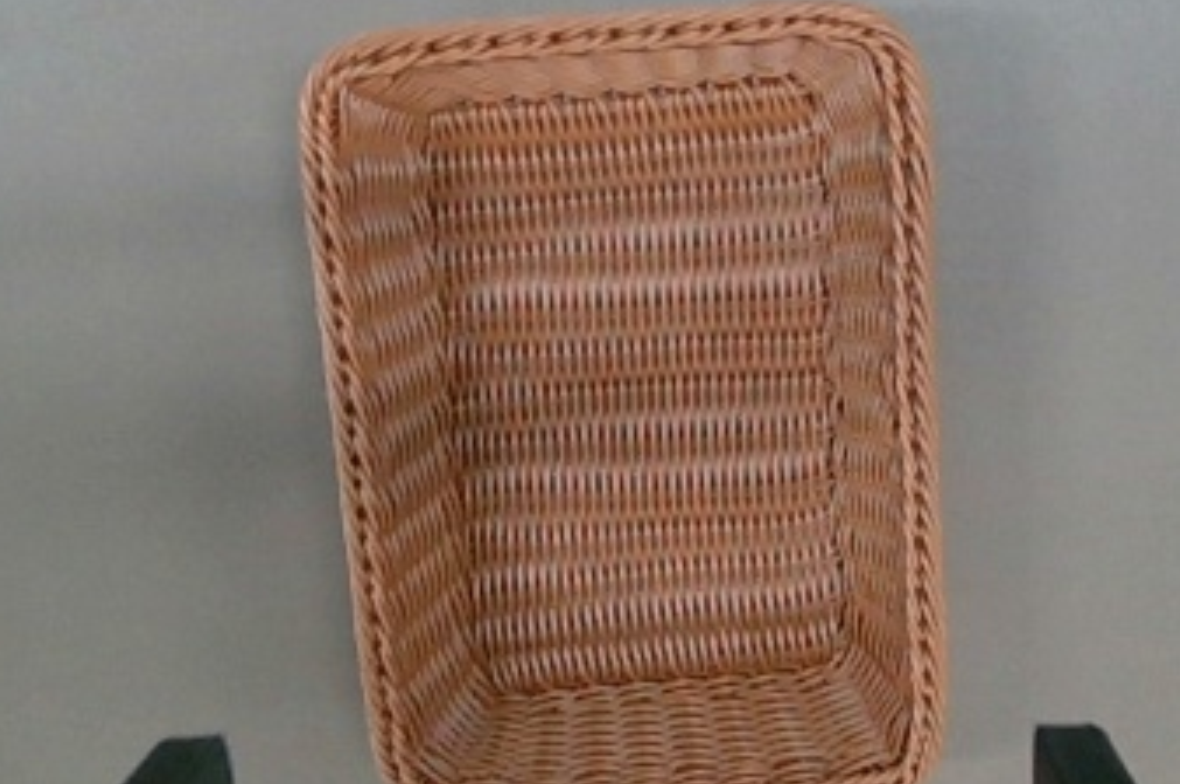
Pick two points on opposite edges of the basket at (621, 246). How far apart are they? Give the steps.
Real size ~ 24.0 cm
Edge pixels: (339, 437), (933, 397)
Size in the image = sqrt((933 - 339)**2 + (437 - 397)**2) = 595 px
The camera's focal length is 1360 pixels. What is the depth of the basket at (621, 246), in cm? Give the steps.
Depth = focal length * real size / size in the image = 1360 * 24.0 / 595 = 54.9 cm
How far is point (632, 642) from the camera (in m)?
0.620
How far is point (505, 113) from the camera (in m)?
0.580
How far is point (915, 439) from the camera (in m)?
0.547
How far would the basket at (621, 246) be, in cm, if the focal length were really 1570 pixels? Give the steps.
Depth = focal length * real size / size in the image = 1570 * 24.0 / 595 = 63.3 cm
